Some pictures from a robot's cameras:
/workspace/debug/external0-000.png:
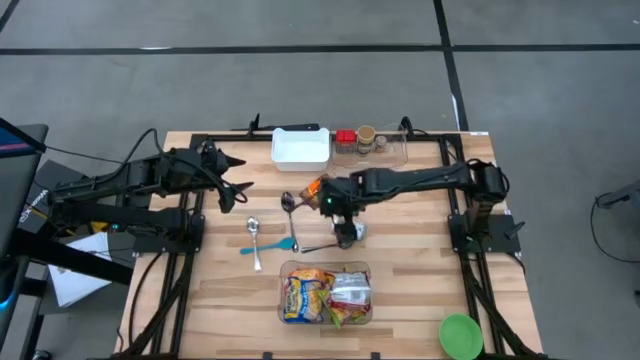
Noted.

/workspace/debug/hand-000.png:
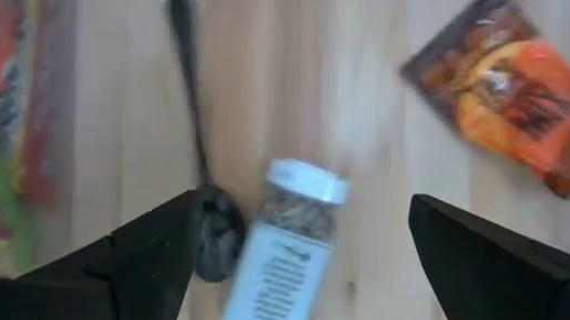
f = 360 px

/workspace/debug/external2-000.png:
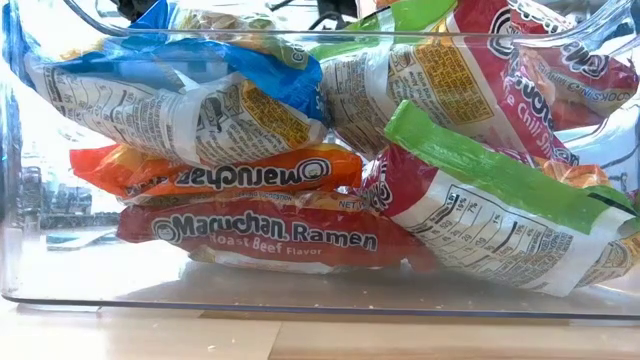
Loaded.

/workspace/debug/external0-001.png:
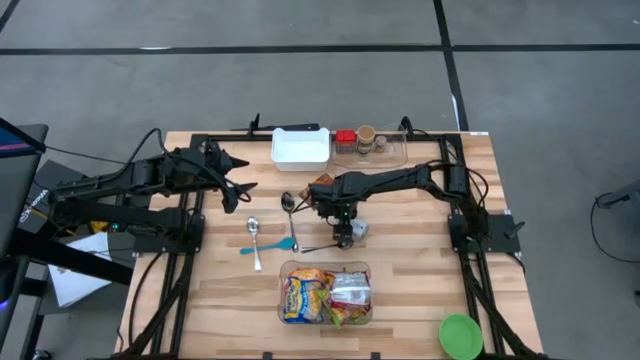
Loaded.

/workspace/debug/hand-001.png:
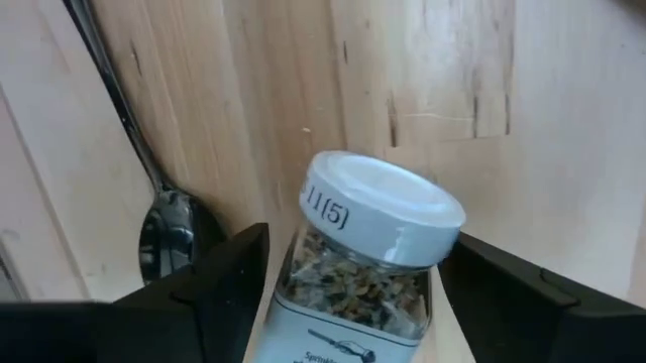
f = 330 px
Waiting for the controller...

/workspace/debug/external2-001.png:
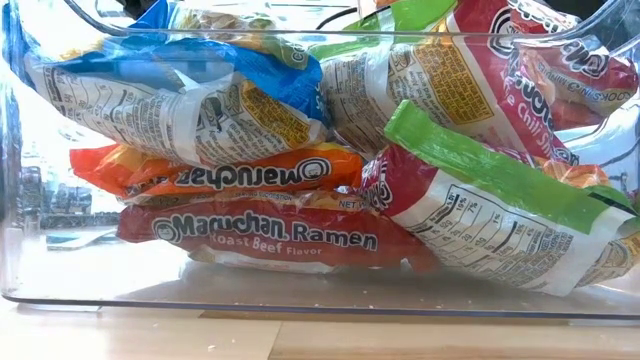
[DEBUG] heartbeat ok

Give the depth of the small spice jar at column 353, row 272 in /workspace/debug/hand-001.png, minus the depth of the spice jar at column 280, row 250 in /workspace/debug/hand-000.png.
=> -9.8 cm
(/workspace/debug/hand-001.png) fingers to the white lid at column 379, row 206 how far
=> about 3.4 cm
